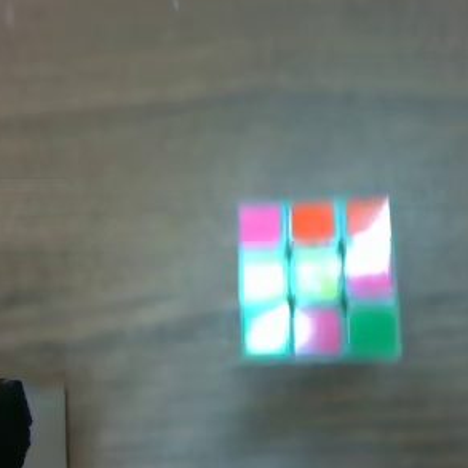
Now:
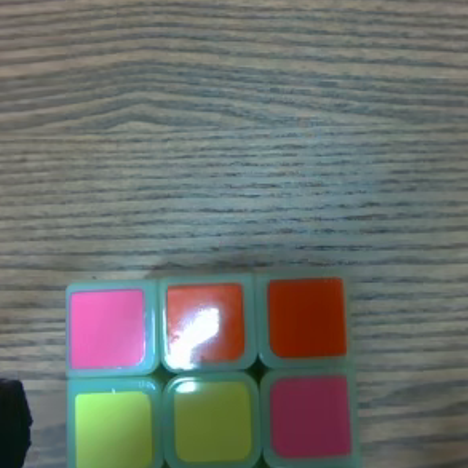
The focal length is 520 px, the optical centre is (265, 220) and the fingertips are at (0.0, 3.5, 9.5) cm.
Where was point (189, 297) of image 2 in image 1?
[304, 209]
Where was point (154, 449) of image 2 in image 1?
[285, 287]
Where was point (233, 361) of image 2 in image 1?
[327, 242]
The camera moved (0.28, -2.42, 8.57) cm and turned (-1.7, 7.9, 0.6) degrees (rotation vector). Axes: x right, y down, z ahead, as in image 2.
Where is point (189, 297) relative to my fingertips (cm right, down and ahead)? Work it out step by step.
Same point in image 1: (304, 209)
Lens distortion: small
Corrected for the turn = (304, 209) rotated by (1.7, -7.9, -0.6) degrees = (232, 194)
Shift in y = 194 - 297 = -103 px
Pixels from centre = 194 - 220 = -26 px
Depth = (focal length * move down - pixels from centre * move ahead) / shift = (520 * (-2.42) - (-26) * 8.57) / (-103) = (-1258.4 - (-222.82)) / (-103) = -1035.58 / (-103) = 10.1 cm
Right of the camera = (x - centre x) * depth / focal length = (189 - 265) * 10.1 / 520 = -1.5 cm
Down from the camera = (y - centre y) * depth / focal length = (297 - 220) * 10.1 / 520 = 1.5 cm
Offset = (right, down, depth) - fingertips = (-1.5, 1.5, 10.1) - (0.0, 3.5, 9.5) = (-1.5, -2.0, 0.6) cm
Would closing now pinch that exact spot? maybe
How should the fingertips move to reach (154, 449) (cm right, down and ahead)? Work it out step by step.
Same point in image 1: (285, 287)
Lens distortion: small
Corrected for the turn = (285, 287) rotated by (1.7, -7.9, -0.6) degrees = (214, 272)
Shift in y = 272 - 449 = -177 px
Pixels from centre = 272 - 220 = 52 px
Depth = (focal length * move down - pixels from centre * move ahead) / shift = (520 * (-2.42) - 52 * 8.57) / (-177) = (-1258.4 - 445.64) / (-177) = -1704.04 / (-177) = 9.6 cm
Right of the camera = (x - centre x) * depth / focal length = (154 - 265) * 9.6 / 520 = -2.0 cm
Down from the camera = (y - centre y) * depth / focal length = (449 - 220) * 9.6 / 520 = 4.2 cm
Offset = (right, down, depth) - fingertips = (-2.0, 4.2, 9.6) - (0.0, 3.5, 9.5) = (-2.0, 0.7, 0.1) cm
Would closing now pinch that exact spot? maybe
